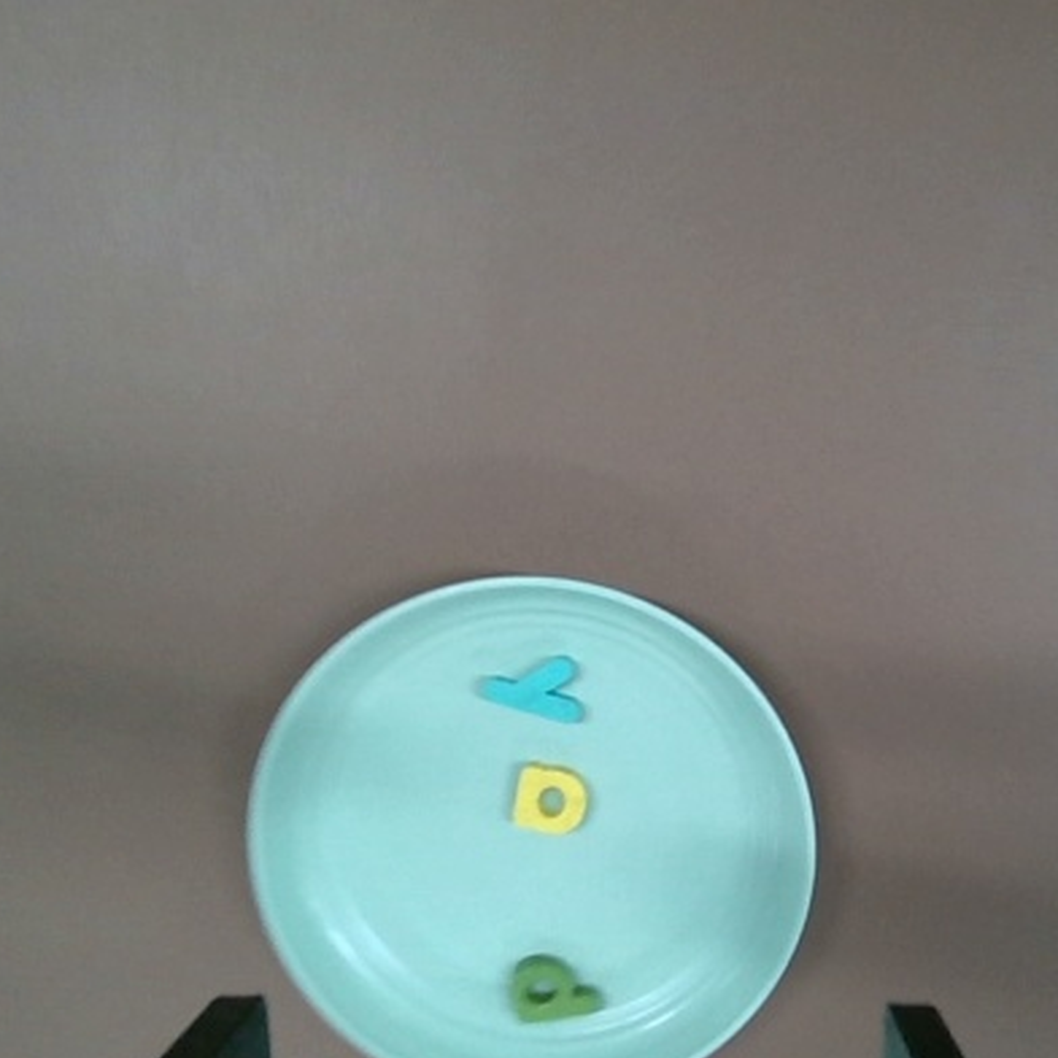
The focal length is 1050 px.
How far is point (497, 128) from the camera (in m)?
0.342
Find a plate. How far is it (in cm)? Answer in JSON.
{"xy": [530, 824], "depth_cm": 38.3}
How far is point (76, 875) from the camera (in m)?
0.402
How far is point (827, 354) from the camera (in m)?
0.354
